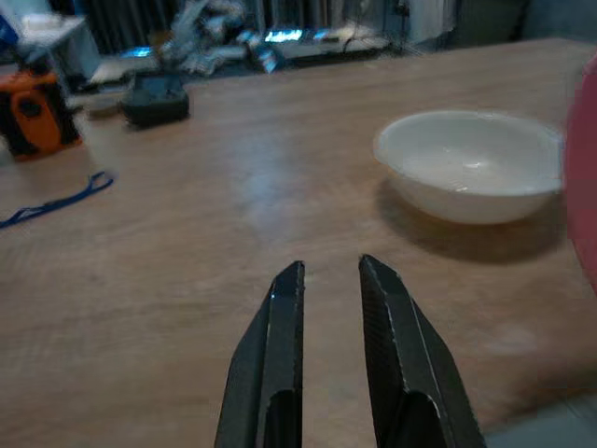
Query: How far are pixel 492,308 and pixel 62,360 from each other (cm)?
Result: About 26.7 cm, straight-line.
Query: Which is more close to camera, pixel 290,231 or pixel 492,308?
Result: Pixel 492,308 is closer.
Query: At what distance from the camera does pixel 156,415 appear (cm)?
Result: It's about 20.1 cm away.
